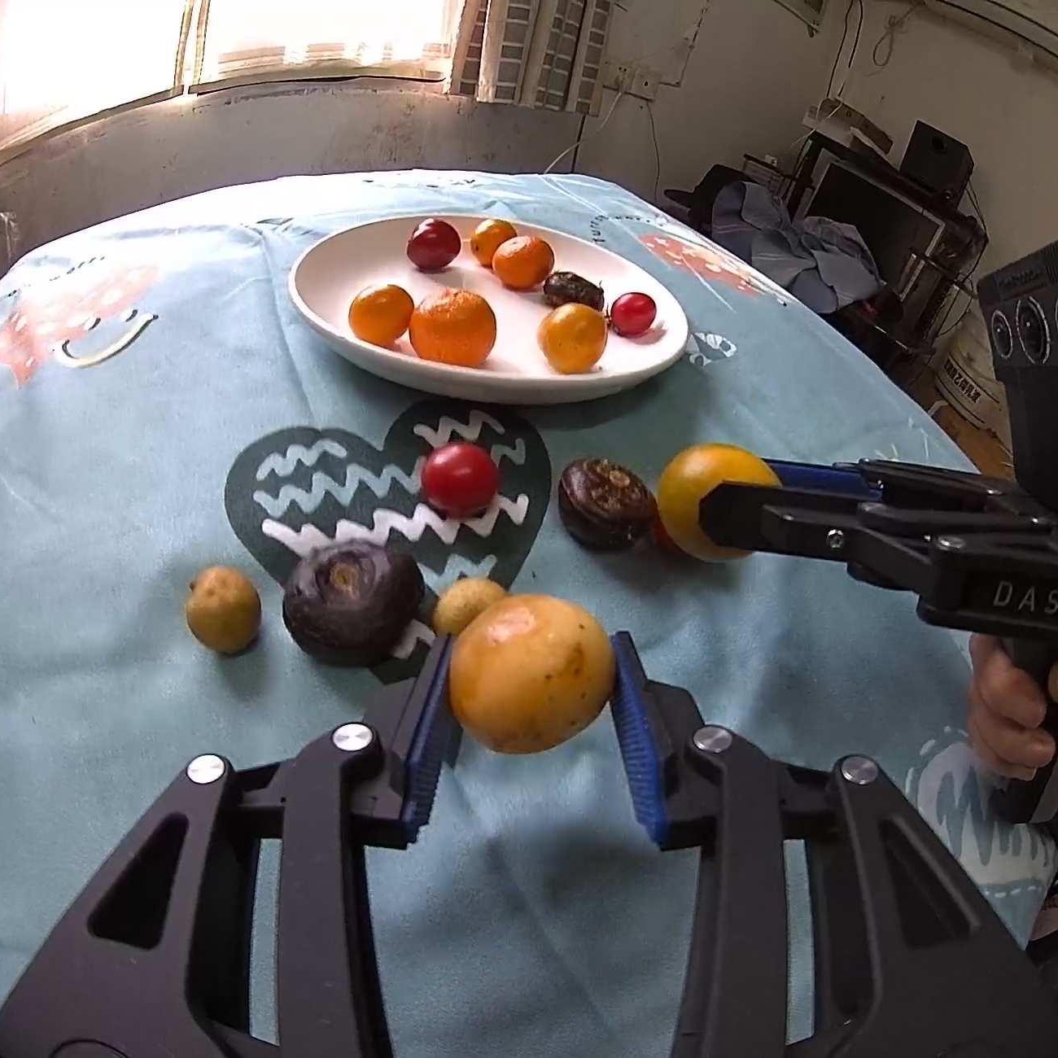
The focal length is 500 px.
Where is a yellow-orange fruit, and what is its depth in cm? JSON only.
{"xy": [531, 672], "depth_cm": 9.6}
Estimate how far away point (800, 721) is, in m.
0.167
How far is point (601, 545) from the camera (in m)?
0.205
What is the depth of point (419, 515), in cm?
19.8
